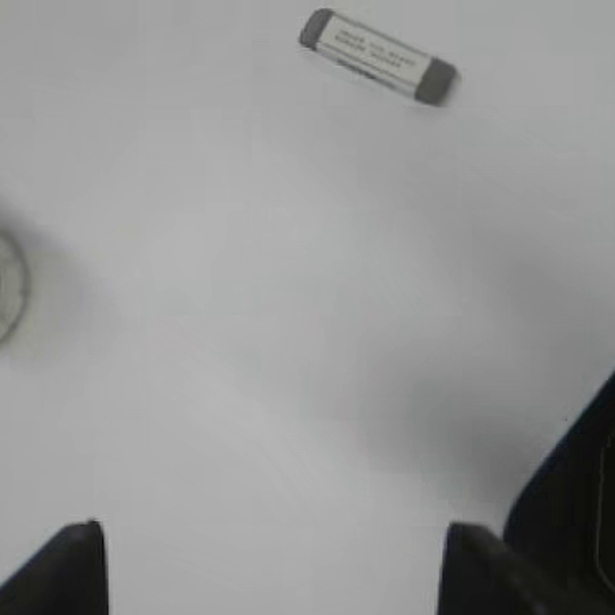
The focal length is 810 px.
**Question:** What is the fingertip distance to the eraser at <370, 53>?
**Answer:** 9.8 inches

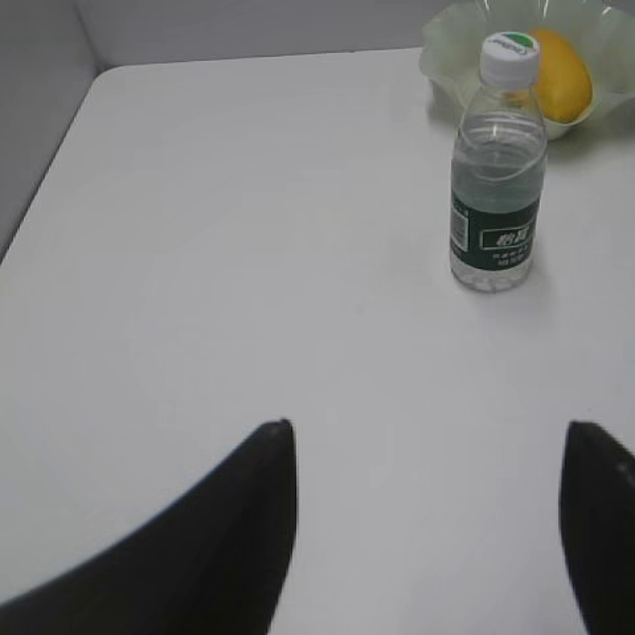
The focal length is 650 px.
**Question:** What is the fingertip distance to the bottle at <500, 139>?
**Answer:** 11.3 inches

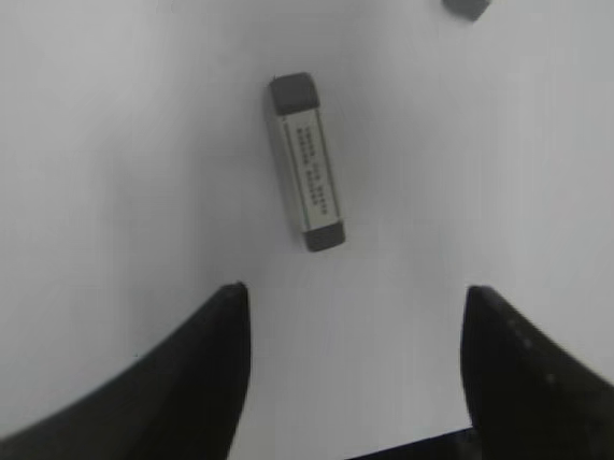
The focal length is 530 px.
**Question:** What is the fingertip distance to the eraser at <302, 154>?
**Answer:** 3.3 inches

